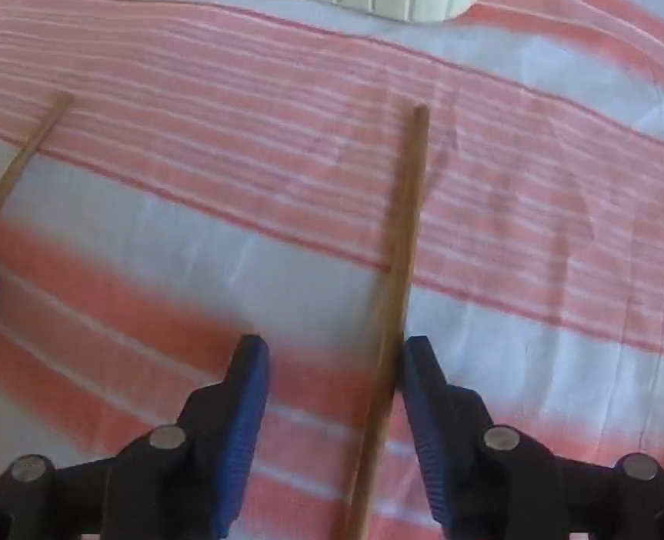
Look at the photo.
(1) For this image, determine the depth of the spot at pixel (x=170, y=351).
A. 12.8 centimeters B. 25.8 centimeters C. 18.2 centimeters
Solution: A. 12.8 centimeters
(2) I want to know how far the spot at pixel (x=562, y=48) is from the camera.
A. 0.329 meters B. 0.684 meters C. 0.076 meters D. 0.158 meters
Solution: D. 0.158 meters
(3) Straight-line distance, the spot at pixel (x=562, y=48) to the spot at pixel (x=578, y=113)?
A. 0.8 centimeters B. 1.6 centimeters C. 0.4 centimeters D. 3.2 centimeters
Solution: D. 3.2 centimeters
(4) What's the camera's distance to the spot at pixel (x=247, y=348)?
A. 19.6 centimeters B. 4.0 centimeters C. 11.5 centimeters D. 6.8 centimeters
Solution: C. 11.5 centimeters
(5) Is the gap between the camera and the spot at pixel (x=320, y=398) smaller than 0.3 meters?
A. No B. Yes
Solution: B. Yes
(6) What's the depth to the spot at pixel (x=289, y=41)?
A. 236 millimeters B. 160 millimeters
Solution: B. 160 millimeters
